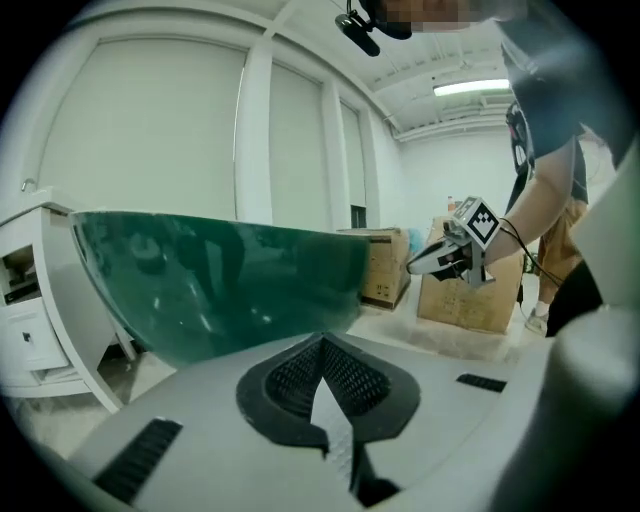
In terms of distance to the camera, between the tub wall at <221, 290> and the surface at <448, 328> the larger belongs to the surface at <448, 328>.
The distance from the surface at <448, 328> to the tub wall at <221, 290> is 1.039 m.
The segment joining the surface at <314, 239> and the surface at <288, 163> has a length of 1.158 m.
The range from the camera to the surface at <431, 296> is 0.741 m.
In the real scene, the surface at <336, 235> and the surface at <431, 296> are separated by 0.703 m, point to point.
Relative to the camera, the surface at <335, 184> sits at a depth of 1.529 m.
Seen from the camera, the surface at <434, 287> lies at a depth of 0.726 m.
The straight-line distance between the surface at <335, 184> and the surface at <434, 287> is 1.335 m.
